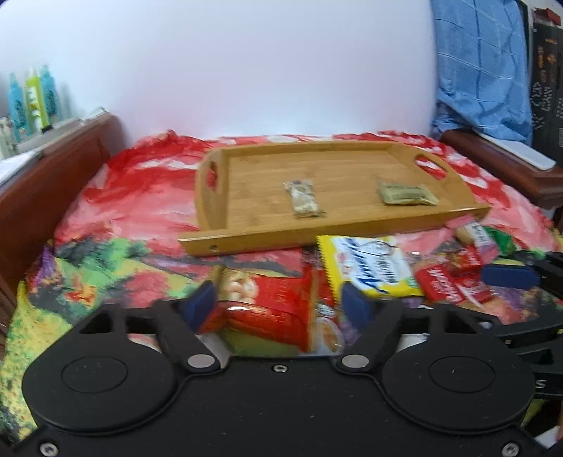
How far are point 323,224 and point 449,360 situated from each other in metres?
0.19

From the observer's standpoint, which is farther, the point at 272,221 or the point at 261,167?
the point at 261,167

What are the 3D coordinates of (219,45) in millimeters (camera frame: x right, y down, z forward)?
(-150, -439, 536)

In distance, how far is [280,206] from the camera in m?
0.30

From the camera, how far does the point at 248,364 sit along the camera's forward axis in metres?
0.06

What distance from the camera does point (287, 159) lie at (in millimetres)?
425

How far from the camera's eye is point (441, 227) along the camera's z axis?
268 millimetres

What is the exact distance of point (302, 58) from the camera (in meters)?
0.58

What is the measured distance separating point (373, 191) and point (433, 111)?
0.60m

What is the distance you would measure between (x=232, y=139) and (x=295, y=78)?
0.23 meters

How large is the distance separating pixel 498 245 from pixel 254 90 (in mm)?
625

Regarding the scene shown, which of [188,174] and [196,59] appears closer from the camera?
[188,174]

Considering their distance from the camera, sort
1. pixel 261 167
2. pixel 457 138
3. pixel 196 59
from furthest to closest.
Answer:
pixel 457 138, pixel 196 59, pixel 261 167

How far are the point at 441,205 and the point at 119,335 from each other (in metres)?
0.36

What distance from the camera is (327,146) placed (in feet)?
1.50

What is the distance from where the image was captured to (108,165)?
51.2cm

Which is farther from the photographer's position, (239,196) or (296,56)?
(296,56)

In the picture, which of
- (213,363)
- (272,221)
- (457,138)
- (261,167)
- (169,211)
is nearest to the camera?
(213,363)

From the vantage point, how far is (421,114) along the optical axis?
0.69 metres

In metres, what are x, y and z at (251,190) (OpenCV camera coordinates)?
(-0.036, -0.040, 0.336)

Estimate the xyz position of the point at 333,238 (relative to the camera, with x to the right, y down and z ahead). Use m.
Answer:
(0.048, 0.016, 0.234)

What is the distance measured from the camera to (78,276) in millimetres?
226

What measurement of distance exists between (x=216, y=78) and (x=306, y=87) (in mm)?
235
